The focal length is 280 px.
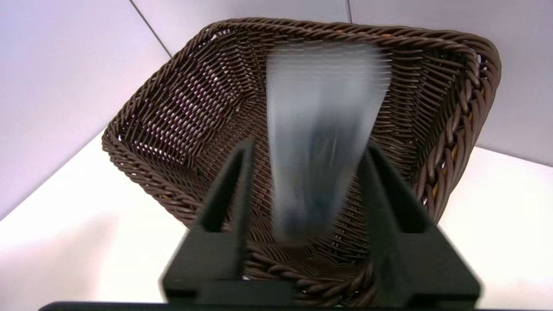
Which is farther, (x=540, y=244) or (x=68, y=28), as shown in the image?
(x=68, y=28)

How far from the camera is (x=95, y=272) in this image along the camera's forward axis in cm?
30.3

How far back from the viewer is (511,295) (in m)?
0.180

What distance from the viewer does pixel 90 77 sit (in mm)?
452

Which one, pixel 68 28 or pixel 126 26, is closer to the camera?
pixel 68 28

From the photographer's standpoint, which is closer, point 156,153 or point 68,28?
point 156,153

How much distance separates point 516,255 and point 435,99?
0.403 ft

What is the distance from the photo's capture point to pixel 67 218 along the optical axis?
0.374m

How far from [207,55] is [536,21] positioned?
296 millimetres

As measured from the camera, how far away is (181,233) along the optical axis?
0.970ft

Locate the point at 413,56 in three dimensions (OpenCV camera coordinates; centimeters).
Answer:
(10.0, -7.4, 20.6)

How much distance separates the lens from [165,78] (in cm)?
30.9

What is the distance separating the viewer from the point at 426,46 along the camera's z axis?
193 millimetres

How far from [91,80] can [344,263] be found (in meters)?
0.477

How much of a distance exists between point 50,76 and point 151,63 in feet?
0.512

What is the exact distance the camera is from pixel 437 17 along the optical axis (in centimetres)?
19.1

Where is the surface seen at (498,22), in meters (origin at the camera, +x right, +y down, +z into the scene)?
(0.135, -0.083, 0.170)
